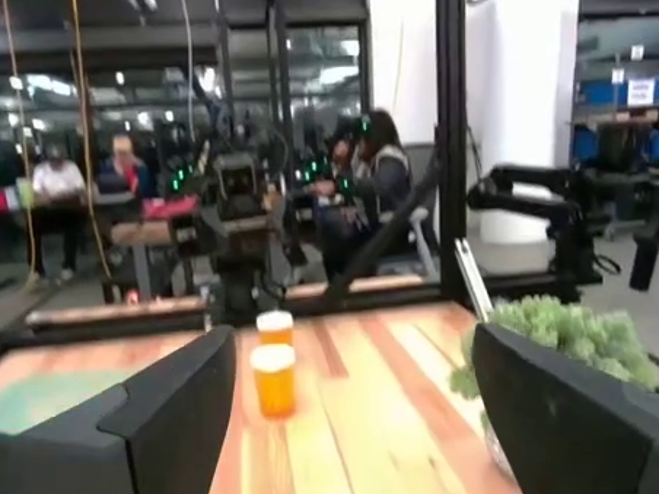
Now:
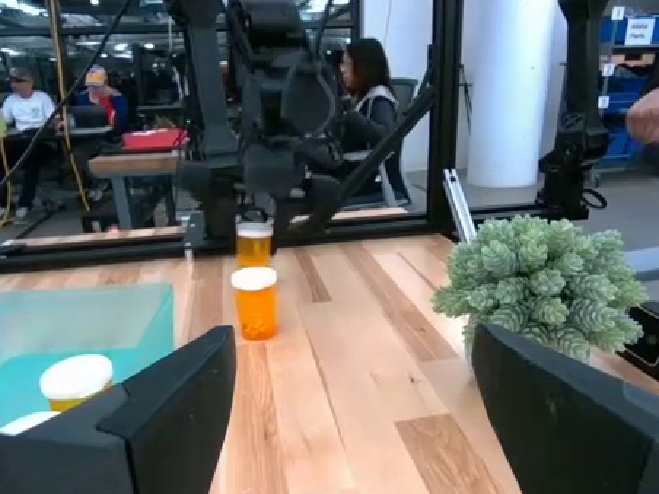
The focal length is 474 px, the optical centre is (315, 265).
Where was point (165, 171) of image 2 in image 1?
[182, 239]
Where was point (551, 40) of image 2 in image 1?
[557, 98]
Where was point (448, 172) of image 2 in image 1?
[459, 242]
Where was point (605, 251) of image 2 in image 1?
[616, 333]
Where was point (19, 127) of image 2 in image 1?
[46, 195]
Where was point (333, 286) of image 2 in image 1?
[350, 361]
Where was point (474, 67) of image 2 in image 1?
[481, 129]
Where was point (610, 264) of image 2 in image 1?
[621, 347]
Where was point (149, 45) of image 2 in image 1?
[170, 118]
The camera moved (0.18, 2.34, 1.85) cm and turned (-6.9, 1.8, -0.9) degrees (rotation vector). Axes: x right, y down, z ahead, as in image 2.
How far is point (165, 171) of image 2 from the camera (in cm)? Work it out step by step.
Same point in image 1: (182, 239)
Lens distortion: small
Without the rotation = (182, 239) rotated by (6.9, -1.8, 0.9) degrees = (165, 178)
Disparity in y = 178 − 171 = 7 px, too small to triangulate
Estimated depth ≈ 218.5 cm
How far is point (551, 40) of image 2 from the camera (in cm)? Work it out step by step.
Same point in image 1: (557, 98)
Lens distortion: small
Without the rotation = (557, 98) rotated by (6.9, -1.8, 0.9) degrees = (553, 38)
Disparity in x = 553 − 551 = 2 px, too small to triangulate
Estimated depth ≈ 373.9 cm
